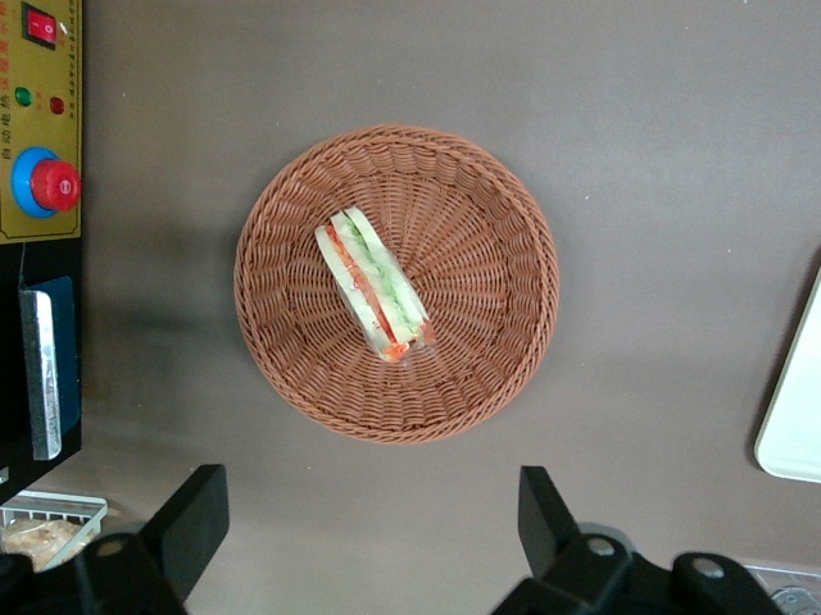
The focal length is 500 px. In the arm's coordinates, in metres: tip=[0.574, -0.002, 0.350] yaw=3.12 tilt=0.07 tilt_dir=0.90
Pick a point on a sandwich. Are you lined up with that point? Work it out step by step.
Sandwich: at (372, 285)
Going straight down, the gripper lands at: (409, 315)
Error right in the picture: about -0.031 m
Error up in the picture: about 0.020 m
Picture right, in the arm's axes = (cos(yaw), sin(yaw)) = (cos(3.12), sin(3.12)) = (-1.000, 0.022)
Picture up, in the arm's axes = (-sin(yaw), cos(yaw)) = (-0.022, -1.000)
Move = error right * picture right + error up * picture up = -0.031 * (-1.000, 0.022) + 0.020 * (-0.022, -1.000) = (0.031, -0.021) m
Target = tip + move = (0.574, -0.002) + (0.031, -0.021) = (0.605, -0.023) m
Length of the move = sqrt(0.031^2 + (-0.021)^2) = 0.037 m
Lined up (within 0.02 m)? 0.037 >= 0.02, so no
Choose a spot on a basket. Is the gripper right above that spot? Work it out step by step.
Basket: at (515, 258)
Going straight down, the gripper lands at: (409, 315)
Error right in the picture: about 0.095 m
Error up in the picture: about 0.033 m
Picture right, in the arm's axes = (cos(yaw), sin(yaw)) = (cos(3.12), sin(3.12)) = (-1.000, 0.022)
Picture up, in the arm's axes = (-sin(yaw), cos(yaw)) = (-0.022, -1.000)
Move = error right * picture right + error up * picture up = 0.095 * (-1.000, 0.022) + 0.033 * (-0.022, -1.000) = (-0.096, -0.031) m
Target = tip + move = (0.574, -0.002) + (-0.096, -0.031) = (0.478, -0.033) m
Length of the move = sqrt((-0.096)^2 + (-0.031)^2) = 0.101 m
Lined up (within 0.02 m)? 0.101 >= 0.02, so no
